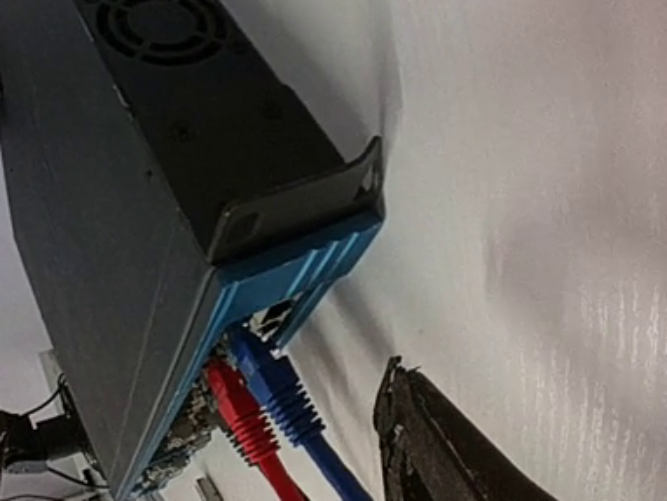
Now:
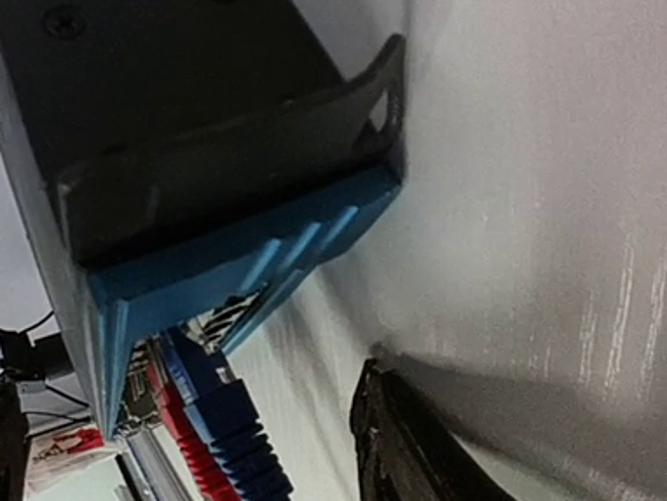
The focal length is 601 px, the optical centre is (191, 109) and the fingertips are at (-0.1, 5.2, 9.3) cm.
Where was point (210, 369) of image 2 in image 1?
[266, 351]
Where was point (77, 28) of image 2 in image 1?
[191, 135]
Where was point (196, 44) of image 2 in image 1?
[261, 144]
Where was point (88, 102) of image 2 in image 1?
[207, 178]
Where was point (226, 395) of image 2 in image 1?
[278, 365]
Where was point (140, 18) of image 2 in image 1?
[227, 129]
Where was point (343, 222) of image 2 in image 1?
[350, 242]
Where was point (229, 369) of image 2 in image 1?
[279, 351]
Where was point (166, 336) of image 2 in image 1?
[236, 330]
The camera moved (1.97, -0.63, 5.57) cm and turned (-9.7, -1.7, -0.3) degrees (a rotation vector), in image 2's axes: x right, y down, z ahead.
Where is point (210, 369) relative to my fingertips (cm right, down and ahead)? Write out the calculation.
Match in image 1: (266, 351)
Lens distortion: large, but it has little effect on this depth
Corrected for the turn = (266, 351) rotated by (9.7, 1.7, 0.3) degrees = (279, 240)
Shift in y = 240 - 369 = -129 px
Pixels from centre = 240 - 109 = 131 px
Depth = (focal length × move down - pixels from centre × move ahead) / shift = (601 × (-0.63) - 131 × 5.57) / (-129) = (-378.63 - 729.67) / (-129) = -1108.3 / (-129) = 8.6 cm
Right of the camera ≈ 0.3 cm
Down from the camera ≈ 4.0 cm
From the fingertips = (right, down, depth) - fingertips = (0.3, 4.0, 8.6) - (-0.1, 5.2, 9.3) = (0.4, -1.2, -0.7) cm
Would the fingertips close on that exact spot? maybe
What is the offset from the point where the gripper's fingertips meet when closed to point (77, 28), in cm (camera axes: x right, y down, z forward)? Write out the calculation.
Match in image 1: (191, 135)
Lens distortion: small
Corrected for the turn = (191, 135) rotated by (9.7, 1.7, 0.3) degrees = (209, 33)
Shift in x = 209 - 77 = 132 px
Pixels from centre = 209 - 191 = 18 px
Depth = (focal length × move right - pixels from centre × move ahead) / shift = (601 × 1.97 - 18 × 5.57) / 132 = (1183.97 - 100.26) / 132 = 1083.71 / 132 = 8.2 cm
Right of the camera = (x - centre x) × depth / focal length = (77 - 191) × 8.2 / 601 = -1.6 cm
Down from the camera = (y - centre y) × depth / focal length = (28 - 109) × 8.2 / 601 = -1.1 cm
From the fingertips = (right, down, depth) - fingertips = (-1.6, -1.1, 8.2) - (-0.1, 5.2, 9.3) = (-1.5, -6.3, -1.1) cm
Would the fingertips close on that exact spot? no
